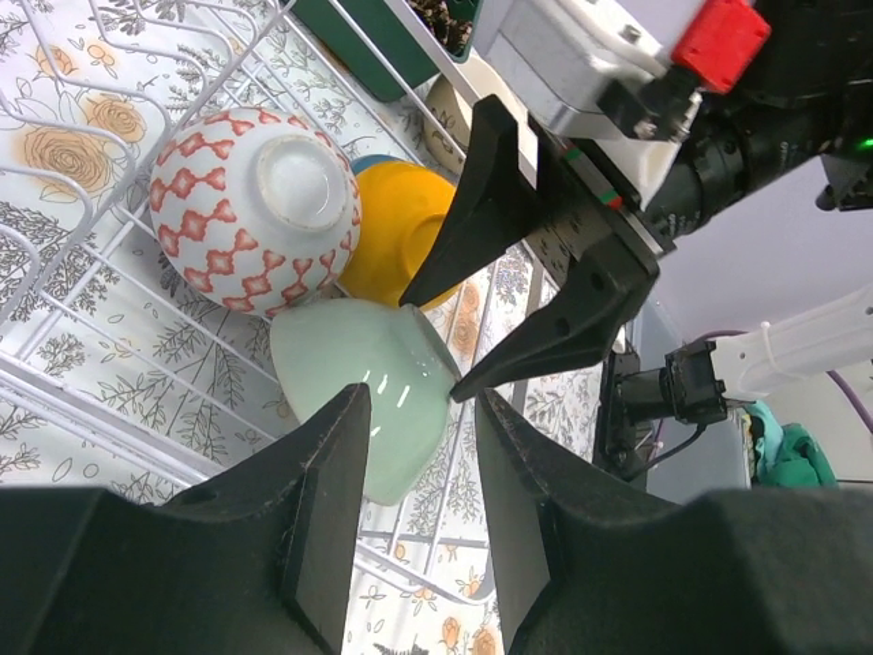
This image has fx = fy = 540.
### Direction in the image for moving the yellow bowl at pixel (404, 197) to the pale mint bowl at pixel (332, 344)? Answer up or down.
down

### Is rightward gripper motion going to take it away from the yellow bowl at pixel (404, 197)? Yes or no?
yes

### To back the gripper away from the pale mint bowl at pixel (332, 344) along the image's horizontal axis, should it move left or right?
right

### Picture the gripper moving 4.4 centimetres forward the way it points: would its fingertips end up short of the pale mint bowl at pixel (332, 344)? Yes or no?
yes

